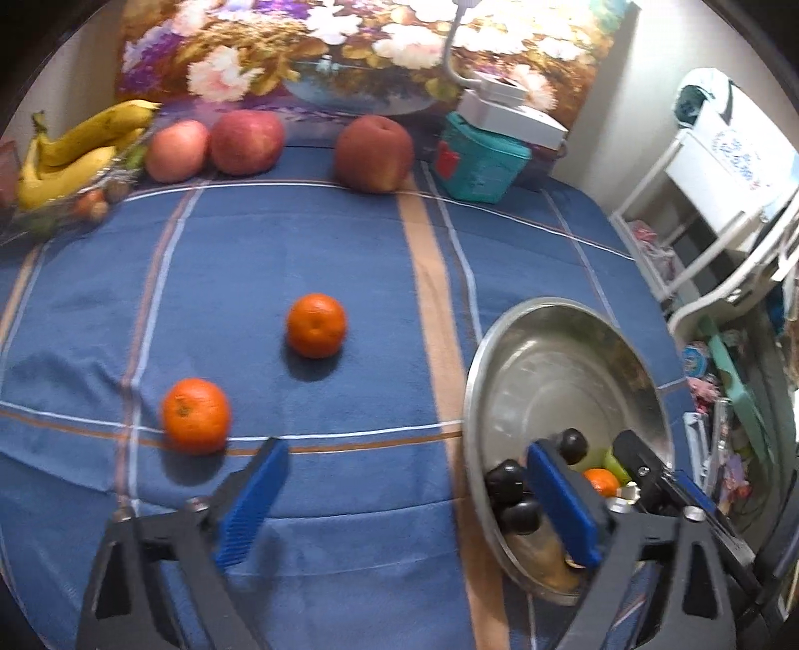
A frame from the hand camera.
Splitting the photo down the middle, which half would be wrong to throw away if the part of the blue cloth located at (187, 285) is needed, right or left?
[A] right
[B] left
B
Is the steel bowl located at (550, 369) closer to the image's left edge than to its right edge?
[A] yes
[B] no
B
